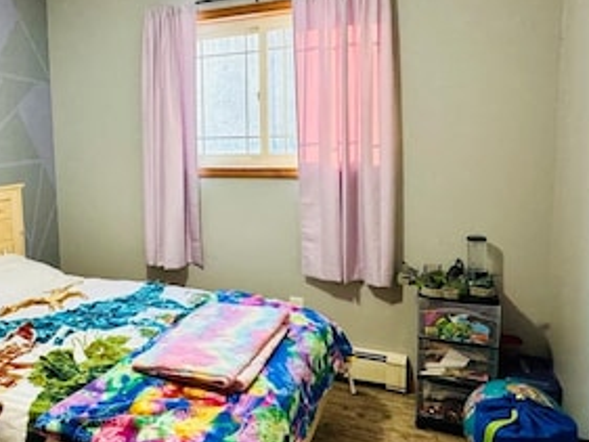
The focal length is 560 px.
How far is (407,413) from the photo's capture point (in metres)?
3.28

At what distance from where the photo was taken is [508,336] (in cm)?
336

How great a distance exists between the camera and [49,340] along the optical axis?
216cm

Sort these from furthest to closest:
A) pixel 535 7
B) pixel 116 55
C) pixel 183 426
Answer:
pixel 116 55
pixel 535 7
pixel 183 426

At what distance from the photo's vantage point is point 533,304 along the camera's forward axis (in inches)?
132

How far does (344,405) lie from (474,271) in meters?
1.01

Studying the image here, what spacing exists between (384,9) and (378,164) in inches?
33.1

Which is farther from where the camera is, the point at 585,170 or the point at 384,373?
the point at 384,373

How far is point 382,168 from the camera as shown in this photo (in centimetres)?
329

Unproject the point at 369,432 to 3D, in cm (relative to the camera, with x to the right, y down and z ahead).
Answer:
(32, 105, 304)

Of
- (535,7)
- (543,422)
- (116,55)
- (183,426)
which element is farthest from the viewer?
(116,55)

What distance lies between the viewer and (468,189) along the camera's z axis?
3.33 m

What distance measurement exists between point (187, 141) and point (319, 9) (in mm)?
1128

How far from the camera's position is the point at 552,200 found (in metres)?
3.26

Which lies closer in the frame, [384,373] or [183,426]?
[183,426]

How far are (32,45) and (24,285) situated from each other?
1879 mm

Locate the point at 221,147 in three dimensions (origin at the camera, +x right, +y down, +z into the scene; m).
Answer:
(-0.51, -0.50, 3.68)

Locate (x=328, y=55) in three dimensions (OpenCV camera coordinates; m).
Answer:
(0.15, -0.95, 3.26)

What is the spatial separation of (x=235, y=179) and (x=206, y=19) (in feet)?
3.46

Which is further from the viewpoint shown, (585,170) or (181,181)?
(181,181)

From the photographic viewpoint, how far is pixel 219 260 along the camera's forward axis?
3.76m

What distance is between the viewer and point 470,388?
3073 mm

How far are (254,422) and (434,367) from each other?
1517mm
